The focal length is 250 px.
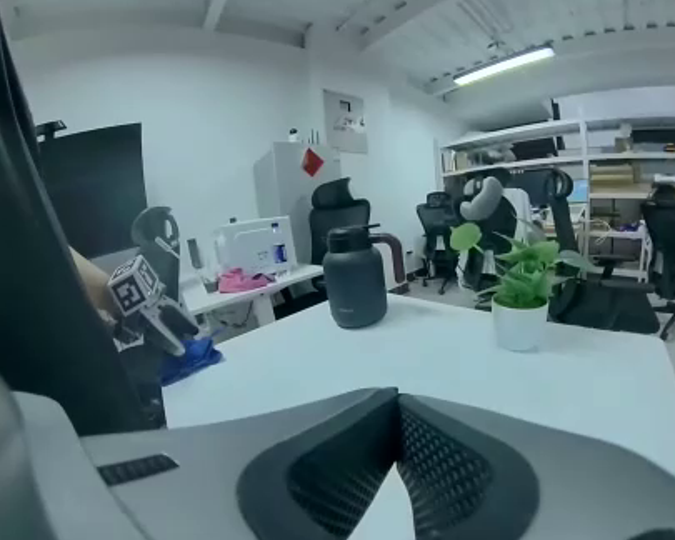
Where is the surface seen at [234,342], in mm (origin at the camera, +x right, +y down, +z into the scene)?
(-250, 170, 596)

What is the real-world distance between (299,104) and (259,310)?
1960mm

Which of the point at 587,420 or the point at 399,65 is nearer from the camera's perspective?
the point at 587,420

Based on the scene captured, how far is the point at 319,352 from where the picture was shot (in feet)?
1.60

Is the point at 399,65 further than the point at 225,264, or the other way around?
the point at 399,65

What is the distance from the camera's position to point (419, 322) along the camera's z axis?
1.713 ft

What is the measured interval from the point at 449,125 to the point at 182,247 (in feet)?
12.64

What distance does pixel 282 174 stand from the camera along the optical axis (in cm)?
164.5

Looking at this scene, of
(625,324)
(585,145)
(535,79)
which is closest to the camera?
(625,324)

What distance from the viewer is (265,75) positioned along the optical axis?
1915 millimetres

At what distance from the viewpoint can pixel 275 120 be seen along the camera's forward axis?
203.9 centimetres

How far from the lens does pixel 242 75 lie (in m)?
1.82

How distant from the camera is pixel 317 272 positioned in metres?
1.17

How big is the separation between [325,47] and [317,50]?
10.6cm

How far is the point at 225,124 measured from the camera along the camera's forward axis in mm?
1851

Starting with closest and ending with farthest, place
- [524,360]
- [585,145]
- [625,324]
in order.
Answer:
[524,360]
[625,324]
[585,145]

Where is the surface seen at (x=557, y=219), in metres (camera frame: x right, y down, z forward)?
(1.040, -0.252, 0.893)

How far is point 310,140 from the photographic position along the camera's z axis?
2144 mm

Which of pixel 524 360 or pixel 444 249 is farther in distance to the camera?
pixel 444 249

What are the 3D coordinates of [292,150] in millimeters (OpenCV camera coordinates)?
(-330, -800, 1651)

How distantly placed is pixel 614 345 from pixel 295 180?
5.873ft

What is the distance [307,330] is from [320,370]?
0.583 ft

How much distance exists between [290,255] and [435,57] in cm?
315.8
